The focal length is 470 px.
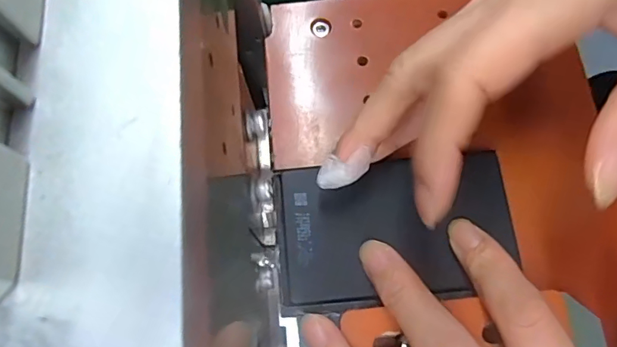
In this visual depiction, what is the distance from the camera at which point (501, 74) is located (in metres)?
0.133

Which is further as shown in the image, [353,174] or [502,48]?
[353,174]

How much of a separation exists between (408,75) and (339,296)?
8.4 centimetres

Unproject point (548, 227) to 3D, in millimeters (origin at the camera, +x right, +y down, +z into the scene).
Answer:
(98, 22, 193)

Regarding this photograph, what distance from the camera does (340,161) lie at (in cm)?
16.6

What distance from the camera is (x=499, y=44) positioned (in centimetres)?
13.2

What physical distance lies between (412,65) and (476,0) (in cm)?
3.0

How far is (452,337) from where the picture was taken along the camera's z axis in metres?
0.146

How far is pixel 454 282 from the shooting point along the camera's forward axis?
0.589 feet

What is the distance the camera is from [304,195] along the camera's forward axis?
0.190 meters

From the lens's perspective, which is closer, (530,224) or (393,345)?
(393,345)

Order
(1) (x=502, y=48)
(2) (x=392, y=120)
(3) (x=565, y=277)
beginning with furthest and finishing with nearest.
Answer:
(3) (x=565, y=277) > (2) (x=392, y=120) > (1) (x=502, y=48)

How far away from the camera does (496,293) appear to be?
159mm

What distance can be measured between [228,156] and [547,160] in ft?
0.452

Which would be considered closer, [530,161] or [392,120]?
[392,120]

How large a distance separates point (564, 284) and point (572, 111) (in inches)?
2.81

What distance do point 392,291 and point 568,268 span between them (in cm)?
7.6

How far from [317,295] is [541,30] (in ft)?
0.379

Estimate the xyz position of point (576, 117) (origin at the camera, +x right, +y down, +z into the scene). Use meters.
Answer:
(0.112, -0.023, 0.197)

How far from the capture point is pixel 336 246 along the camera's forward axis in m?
0.184

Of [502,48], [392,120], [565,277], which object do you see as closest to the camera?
[502,48]

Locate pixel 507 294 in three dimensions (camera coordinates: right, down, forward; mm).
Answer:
(66, 40, 157)

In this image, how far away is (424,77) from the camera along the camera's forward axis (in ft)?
0.521
